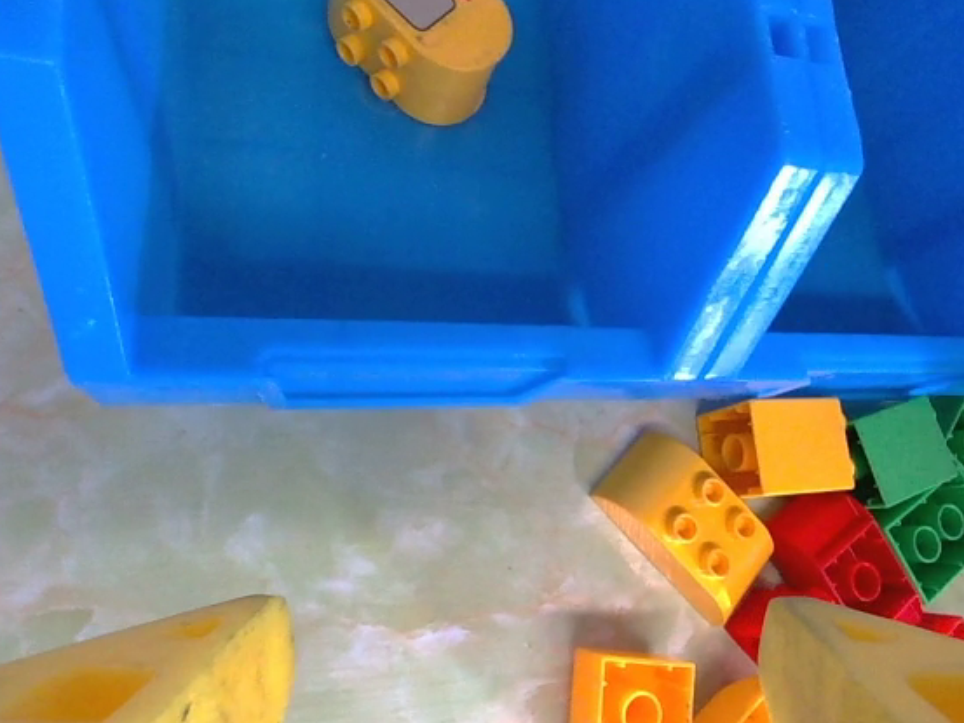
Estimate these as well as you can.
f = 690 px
**Question:** Robot, how far forward along the approach axis is the small red plastic brick @ (828, 544) from your fingertips?
**Answer:** 111 millimetres

**Question:** Is the tool tip left of the small red plastic brick @ (828, 544)?
**Answer:** yes

